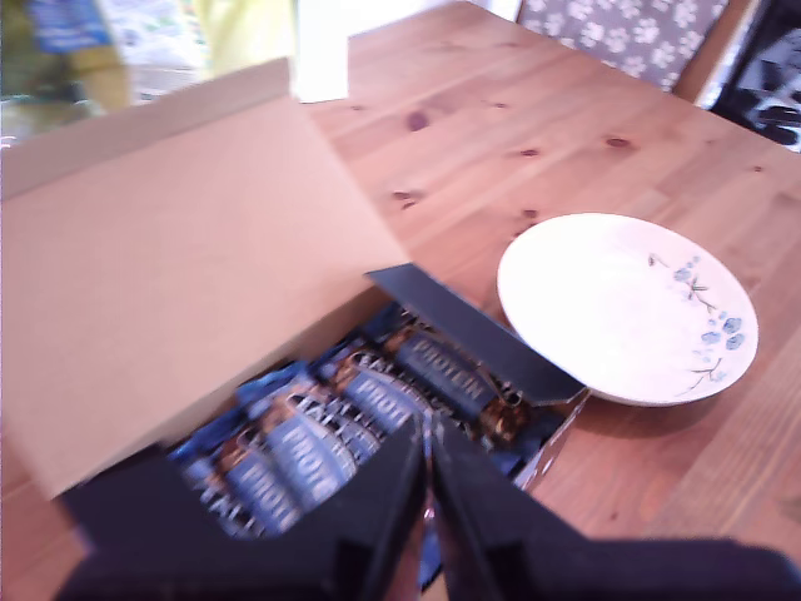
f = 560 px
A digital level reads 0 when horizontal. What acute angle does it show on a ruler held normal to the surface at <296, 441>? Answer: 89 degrees
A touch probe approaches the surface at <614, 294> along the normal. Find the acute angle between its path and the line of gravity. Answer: 2 degrees
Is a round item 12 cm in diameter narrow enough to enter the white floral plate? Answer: yes
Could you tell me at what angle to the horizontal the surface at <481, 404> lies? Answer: 10 degrees
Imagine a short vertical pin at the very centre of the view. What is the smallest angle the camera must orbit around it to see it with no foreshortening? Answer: 48 degrees
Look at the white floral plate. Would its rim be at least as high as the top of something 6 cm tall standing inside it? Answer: no
